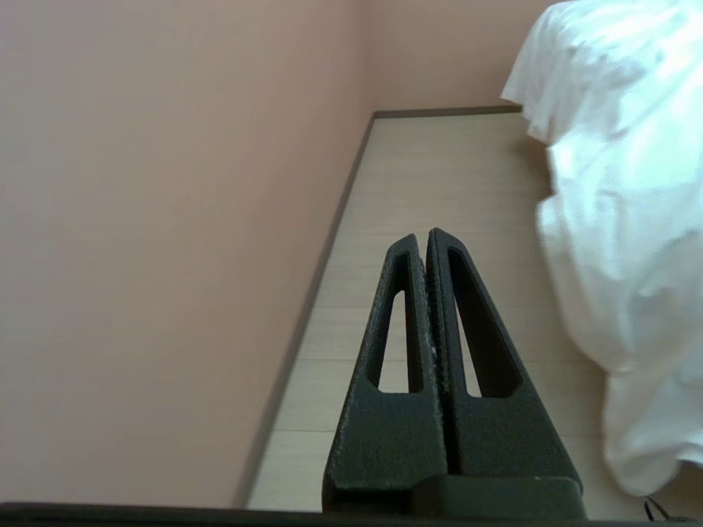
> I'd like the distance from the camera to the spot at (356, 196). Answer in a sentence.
The depth is 190.2 centimetres.
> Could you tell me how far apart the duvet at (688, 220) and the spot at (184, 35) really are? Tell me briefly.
Approximately 69.1 centimetres.
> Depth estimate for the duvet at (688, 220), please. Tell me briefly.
Depth: 52.0 centimetres.
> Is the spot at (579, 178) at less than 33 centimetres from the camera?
Nope
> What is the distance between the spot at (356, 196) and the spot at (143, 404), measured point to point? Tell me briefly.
About 141.9 centimetres.
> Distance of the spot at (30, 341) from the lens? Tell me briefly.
Roughly 42.1 centimetres from the viewpoint.
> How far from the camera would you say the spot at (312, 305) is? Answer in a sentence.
It's 130.7 centimetres away.
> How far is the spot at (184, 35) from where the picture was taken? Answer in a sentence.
That's 68.1 centimetres.
